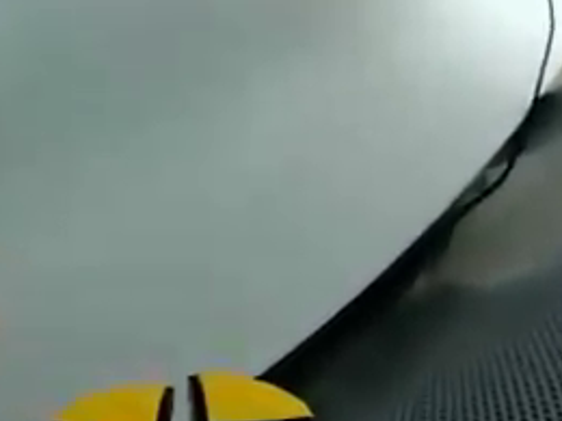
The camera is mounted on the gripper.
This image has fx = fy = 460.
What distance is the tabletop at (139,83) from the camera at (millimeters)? 235 millimeters
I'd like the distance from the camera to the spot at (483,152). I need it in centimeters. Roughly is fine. 27 centimeters
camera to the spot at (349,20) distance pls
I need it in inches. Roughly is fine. 12 inches
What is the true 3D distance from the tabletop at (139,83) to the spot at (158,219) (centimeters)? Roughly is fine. 8 centimeters
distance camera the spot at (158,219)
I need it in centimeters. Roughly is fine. 20 centimeters
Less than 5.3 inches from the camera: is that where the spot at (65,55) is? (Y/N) N
